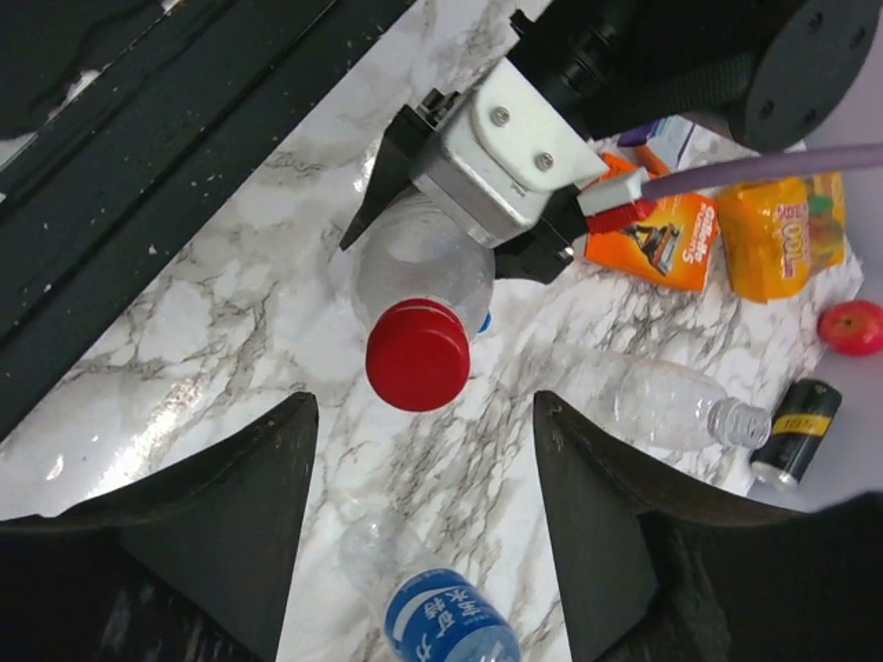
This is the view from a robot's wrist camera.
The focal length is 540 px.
Please report the offset of the bottle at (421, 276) from the fingertips as a signed x, y, z triple in inches along the camera axes x right, y down, z forward.
(-0.1, -1.6, 2.0)

